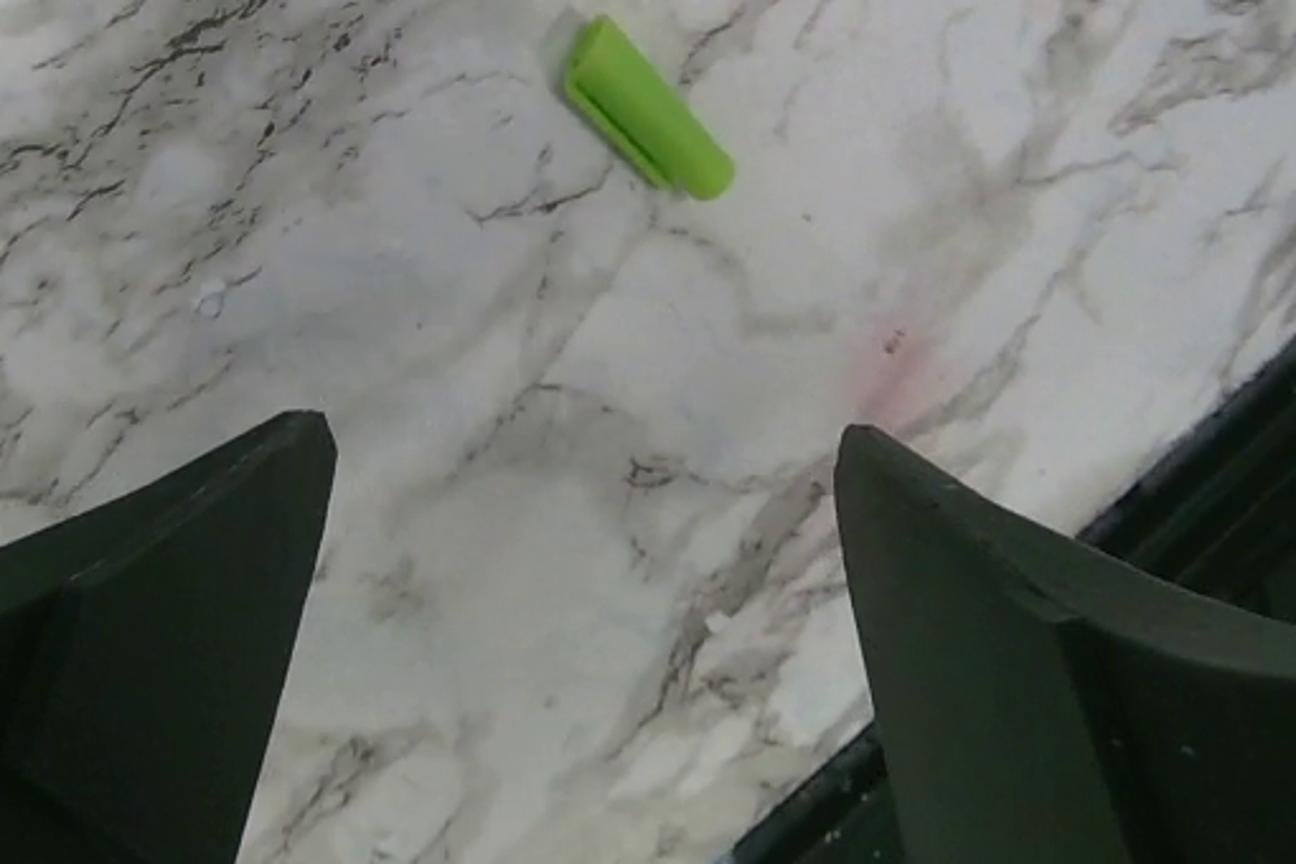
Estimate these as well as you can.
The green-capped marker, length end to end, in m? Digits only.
0.04
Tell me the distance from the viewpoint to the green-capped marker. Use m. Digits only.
0.18
